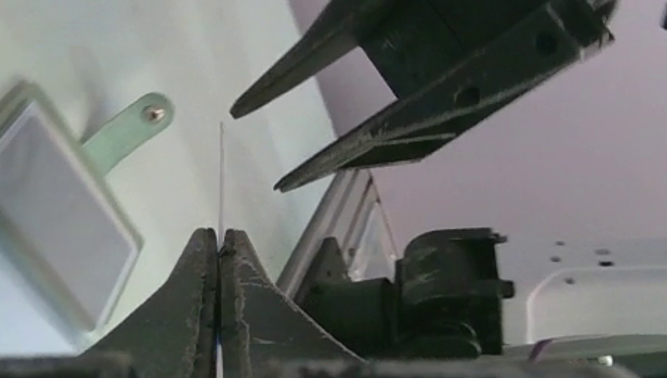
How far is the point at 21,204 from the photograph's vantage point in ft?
0.80

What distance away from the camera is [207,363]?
7.4 cm

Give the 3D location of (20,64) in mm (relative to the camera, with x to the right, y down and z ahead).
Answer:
(-144, -57, 273)

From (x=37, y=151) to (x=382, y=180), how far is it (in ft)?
1.90

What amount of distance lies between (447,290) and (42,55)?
0.30m

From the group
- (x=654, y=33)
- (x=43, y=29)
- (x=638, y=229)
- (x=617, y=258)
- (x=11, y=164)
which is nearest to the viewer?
(x=11, y=164)

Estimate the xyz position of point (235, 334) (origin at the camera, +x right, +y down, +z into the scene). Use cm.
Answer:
(-1.3, 1.9, 8.5)

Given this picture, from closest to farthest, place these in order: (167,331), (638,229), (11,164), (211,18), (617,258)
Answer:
(167,331) → (11,164) → (617,258) → (211,18) → (638,229)

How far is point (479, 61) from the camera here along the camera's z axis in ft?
0.79

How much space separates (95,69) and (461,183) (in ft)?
1.78

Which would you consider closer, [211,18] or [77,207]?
[77,207]

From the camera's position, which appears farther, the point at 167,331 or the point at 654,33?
the point at 654,33

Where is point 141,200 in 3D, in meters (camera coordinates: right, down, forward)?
(-0.107, 0.006, 0.344)

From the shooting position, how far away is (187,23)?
44.2 cm

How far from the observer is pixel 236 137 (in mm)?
479

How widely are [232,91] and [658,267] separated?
31.0 cm

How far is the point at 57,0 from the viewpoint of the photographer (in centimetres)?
30.7

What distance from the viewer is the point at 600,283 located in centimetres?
44.0

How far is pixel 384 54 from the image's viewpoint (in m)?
0.30

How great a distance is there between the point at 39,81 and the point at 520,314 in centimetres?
33.3

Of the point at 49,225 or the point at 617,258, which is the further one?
the point at 617,258

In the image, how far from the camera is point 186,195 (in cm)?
38.9

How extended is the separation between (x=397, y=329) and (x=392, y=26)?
0.829 ft
